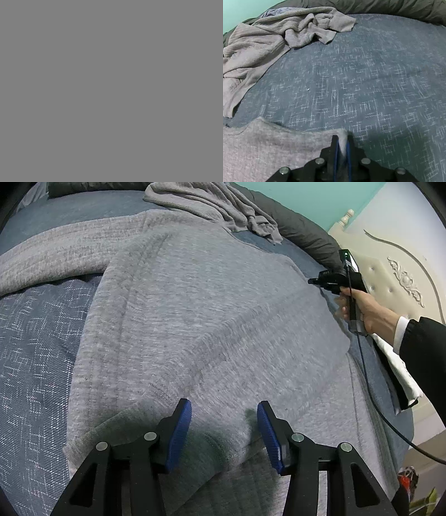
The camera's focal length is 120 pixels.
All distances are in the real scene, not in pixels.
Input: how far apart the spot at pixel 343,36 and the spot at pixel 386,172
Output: 0.311 m.
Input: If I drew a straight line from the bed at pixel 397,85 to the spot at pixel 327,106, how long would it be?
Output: 0.110 m.
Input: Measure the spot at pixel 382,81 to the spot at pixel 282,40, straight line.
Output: 0.292 m.
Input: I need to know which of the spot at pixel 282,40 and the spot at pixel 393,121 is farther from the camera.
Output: The spot at pixel 282,40.
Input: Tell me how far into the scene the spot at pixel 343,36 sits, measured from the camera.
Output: 0.291 m.
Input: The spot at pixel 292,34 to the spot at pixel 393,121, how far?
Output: 0.323 m.
